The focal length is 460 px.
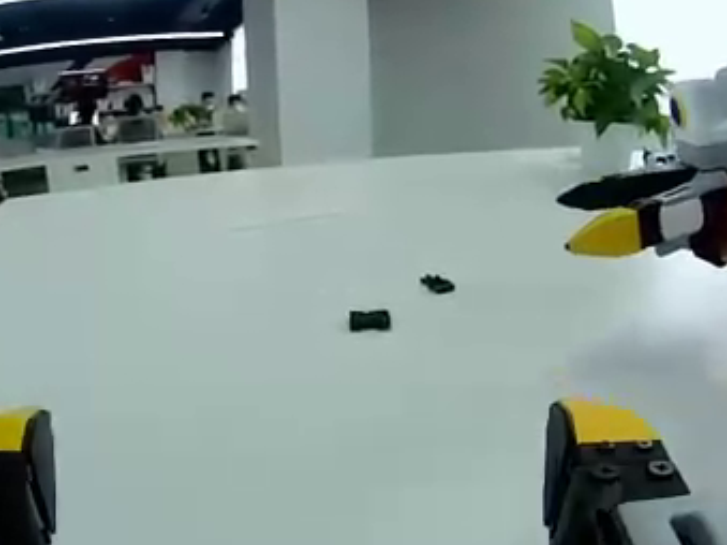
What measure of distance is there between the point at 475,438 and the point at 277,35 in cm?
308.6

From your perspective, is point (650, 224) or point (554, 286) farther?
point (554, 286)

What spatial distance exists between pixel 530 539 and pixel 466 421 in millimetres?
77

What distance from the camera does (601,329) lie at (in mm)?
298

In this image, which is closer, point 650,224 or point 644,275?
point 650,224

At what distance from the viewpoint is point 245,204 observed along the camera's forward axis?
0.675 metres

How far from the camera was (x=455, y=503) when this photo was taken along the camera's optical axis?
0.159m

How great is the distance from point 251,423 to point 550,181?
2.662 ft

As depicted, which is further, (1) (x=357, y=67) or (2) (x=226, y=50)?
(2) (x=226, y=50)

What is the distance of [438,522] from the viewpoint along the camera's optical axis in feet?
0.492

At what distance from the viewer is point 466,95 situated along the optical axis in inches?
127.44

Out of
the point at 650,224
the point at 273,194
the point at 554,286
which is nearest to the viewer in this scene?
the point at 650,224

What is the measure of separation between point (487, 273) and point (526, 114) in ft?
9.127

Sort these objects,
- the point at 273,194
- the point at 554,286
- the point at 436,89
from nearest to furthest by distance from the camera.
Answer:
the point at 554,286 → the point at 273,194 → the point at 436,89

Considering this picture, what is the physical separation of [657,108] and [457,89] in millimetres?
2661

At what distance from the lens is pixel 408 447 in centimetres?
19.2

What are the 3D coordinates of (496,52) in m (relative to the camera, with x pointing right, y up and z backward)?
(1.006, 1.506, -2.875)

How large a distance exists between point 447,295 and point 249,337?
0.541ft

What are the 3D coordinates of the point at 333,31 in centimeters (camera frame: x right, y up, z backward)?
(-17.0, 170.2, -290.1)

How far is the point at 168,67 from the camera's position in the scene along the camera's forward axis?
15.839ft

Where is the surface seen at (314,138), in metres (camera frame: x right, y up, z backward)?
(-0.336, 0.937, -3.076)

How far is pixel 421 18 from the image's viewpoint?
342.5 cm

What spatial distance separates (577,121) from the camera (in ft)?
3.270
